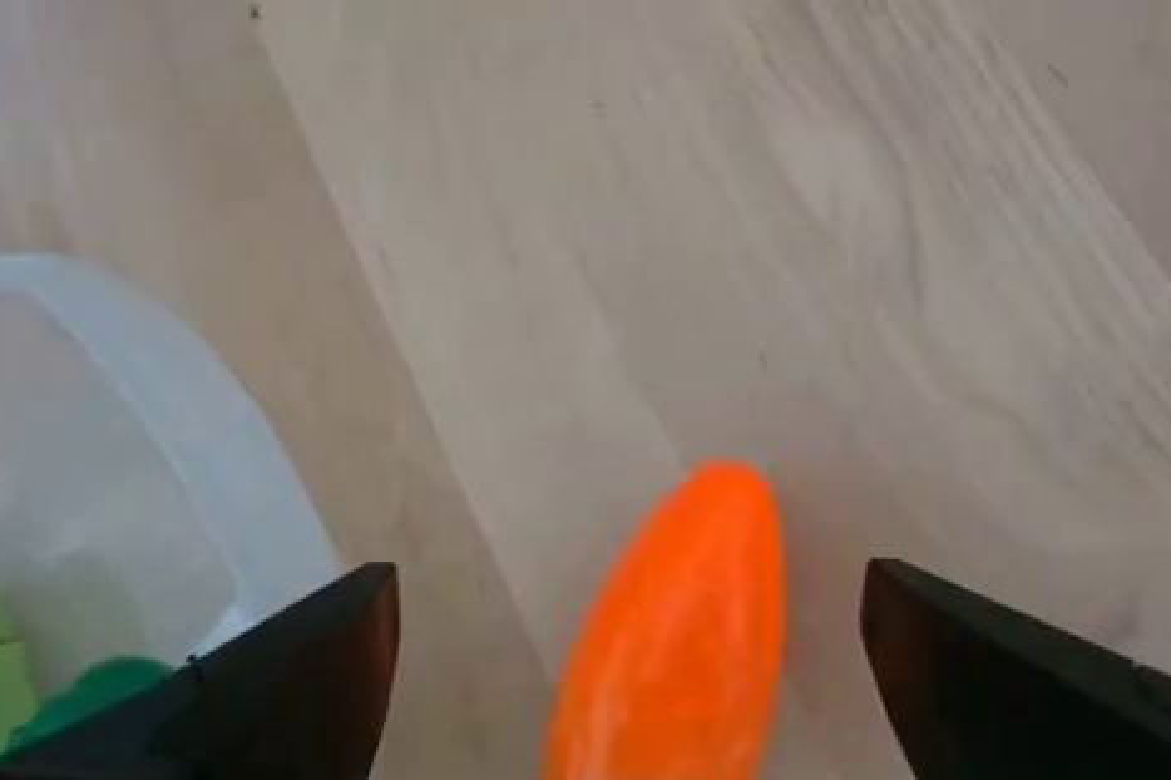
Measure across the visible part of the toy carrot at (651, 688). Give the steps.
True size ≈ 3.5 cm
Endpoints: (567, 669), (770, 716)
Apparent size = √((770 − 567)² + (716 − 669)²) = 208 px
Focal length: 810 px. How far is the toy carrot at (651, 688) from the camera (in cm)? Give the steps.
Depth = focal length × true size / apparent size = 810 × 3.5 / 208 = 13.6 cm
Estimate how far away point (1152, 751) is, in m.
0.060
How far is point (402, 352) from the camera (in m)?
0.190
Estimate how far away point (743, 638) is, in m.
0.136
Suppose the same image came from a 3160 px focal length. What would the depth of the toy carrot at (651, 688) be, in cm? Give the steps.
Depth = focal length × true size / apparent size = 3160 × 3.5 / 208 = 53.2 cm
